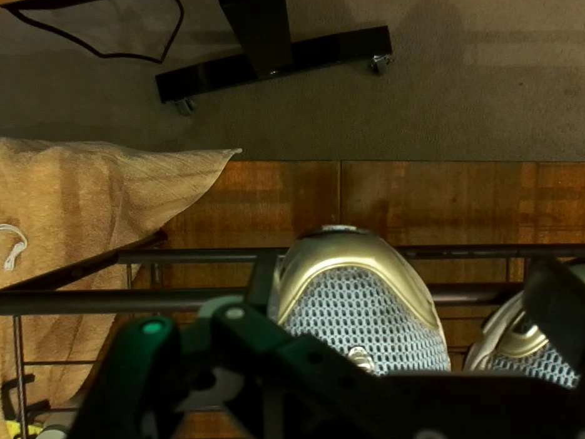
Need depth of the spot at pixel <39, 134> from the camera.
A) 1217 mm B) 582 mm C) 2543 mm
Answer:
A) 1217 mm
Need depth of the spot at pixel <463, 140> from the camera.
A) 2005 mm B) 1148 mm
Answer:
B) 1148 mm
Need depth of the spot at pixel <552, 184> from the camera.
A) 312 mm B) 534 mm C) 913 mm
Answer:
B) 534 mm
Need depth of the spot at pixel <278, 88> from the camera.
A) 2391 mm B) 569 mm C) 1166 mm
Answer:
C) 1166 mm
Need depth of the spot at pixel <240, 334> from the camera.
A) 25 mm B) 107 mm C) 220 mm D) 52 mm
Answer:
B) 107 mm
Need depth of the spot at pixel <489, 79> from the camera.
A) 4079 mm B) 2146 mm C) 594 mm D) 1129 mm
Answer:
D) 1129 mm
